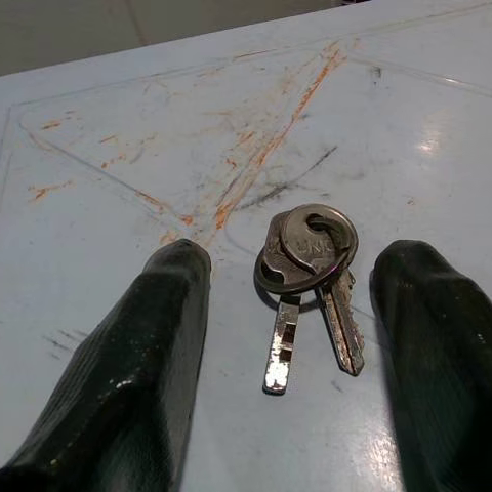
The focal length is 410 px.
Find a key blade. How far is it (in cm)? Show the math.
Pixel: (276, 381)
Endpoints: (273, 394), (290, 296)
Size in pixels = √((290 - 273)² + (394 - 296)²) = 99 px
Actual size ≈ 2.4 cm
Distance = focal length · actual size / size in pixels = 410 · 2.4 / 99 = 9.9 cm
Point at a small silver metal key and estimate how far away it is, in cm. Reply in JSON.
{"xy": [308, 245], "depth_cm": 10.9}
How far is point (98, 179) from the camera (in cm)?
14.1
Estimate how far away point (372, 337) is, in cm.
9.7
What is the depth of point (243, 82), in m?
0.17
